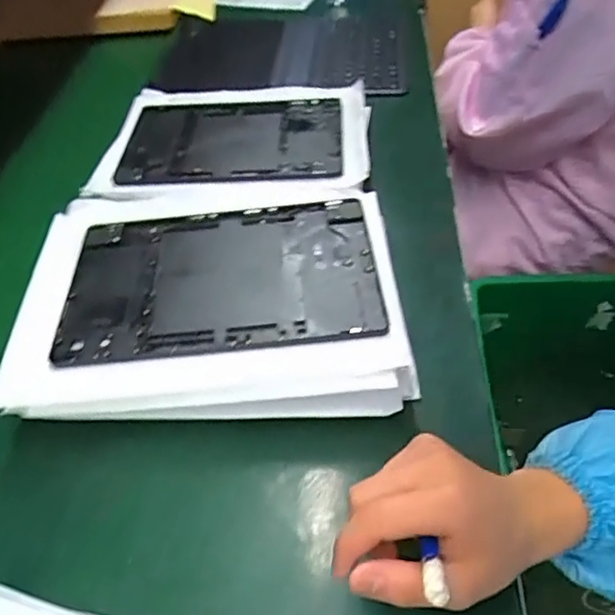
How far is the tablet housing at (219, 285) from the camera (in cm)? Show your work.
Edge pixels: (64, 304), (376, 270)
Physical span ≈ 24.3 cm
Span in the image = sqrt((376 - 64)^2 + (304 - 270)^2) = 314 px
Focal length ≈ 610 px
Distance from the camera = focal length * physical span / span in the image = 610 * 24.3 / 314 = 47.2 cm
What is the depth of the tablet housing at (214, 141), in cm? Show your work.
Edge pixels: (125, 147), (341, 140)
Physical span ≈ 23.7 cm
Span in the image = sqrt((341 - 125)^2 + (147 - 140)^2) = 216 px
Distance from the camera = focal length * physical span / span in the image = 610 * 23.7 / 216 = 66.9 cm
